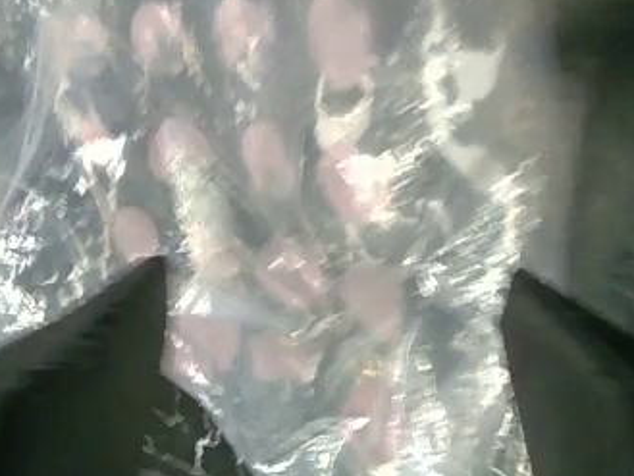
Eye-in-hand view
Prompt: Could you figure out which of the bag near 330,193 and pixel 405,99 is farther away?
Response: the bag near 330,193

Prompt: Could you figure out which of pixel 561,110 and pixel 195,236 is farther away?
Response: pixel 195,236

Prompt: Could you figure out which of pixel 234,45 and pixel 288,409 is farther away?
Response: pixel 288,409

Prompt: distance from camera to pixel 164,124? Give it in centimetres.
Response: about 27.1 cm

Prompt: Is pixel 340,419 in excess of 20 cm from the lens? (Y/N)
Response: Y

